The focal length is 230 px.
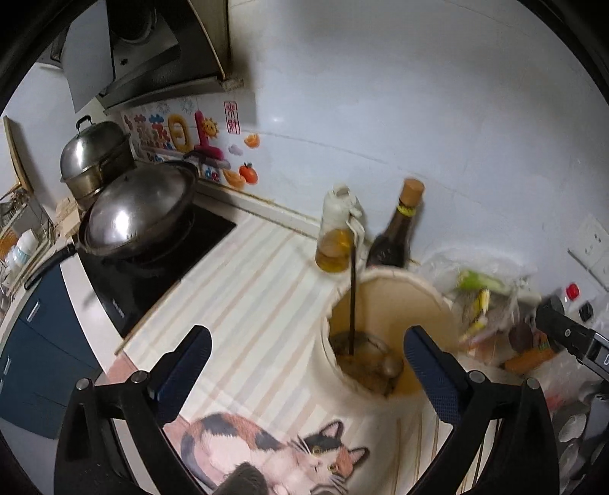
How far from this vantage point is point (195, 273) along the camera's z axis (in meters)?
0.479

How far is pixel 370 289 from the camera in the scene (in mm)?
261

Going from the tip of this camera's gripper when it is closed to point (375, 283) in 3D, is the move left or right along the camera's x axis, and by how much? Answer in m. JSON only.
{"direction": "right", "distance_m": 0.077}

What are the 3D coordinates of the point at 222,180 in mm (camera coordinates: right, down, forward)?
(-237, -220, 601)

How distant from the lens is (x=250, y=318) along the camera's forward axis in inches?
16.44

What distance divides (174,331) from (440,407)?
0.457m

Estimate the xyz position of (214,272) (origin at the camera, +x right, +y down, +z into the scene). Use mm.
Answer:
(-203, 30, 483)

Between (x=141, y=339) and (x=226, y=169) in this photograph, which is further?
(x=226, y=169)

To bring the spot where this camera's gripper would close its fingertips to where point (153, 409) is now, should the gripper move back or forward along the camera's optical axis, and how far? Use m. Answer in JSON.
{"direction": "back", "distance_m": 0.079}

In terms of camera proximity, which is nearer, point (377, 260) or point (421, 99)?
point (421, 99)

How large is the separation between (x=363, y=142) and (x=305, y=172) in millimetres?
143

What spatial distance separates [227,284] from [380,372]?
0.339 metres

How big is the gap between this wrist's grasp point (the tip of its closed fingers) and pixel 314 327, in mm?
294

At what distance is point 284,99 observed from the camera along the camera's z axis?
34.7 cm

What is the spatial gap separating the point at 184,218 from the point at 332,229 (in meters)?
0.332

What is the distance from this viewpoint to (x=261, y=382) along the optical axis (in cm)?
34.2

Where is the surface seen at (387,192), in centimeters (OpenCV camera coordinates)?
(14.2, -11.6, 38.4)

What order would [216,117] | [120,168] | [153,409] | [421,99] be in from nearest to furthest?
[153,409] < [421,99] < [216,117] < [120,168]

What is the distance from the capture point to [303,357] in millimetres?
373

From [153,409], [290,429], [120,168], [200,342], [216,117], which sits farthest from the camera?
[120,168]

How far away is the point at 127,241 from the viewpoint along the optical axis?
0.339 metres

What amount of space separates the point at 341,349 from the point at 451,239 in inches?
10.98

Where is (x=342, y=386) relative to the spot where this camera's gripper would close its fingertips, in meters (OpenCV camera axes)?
(0.030, 0.073, 0.043)

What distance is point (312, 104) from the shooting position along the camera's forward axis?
331 millimetres

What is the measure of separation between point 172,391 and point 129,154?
856 millimetres

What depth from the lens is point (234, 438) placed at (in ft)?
0.901

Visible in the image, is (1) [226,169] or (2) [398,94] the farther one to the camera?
(1) [226,169]
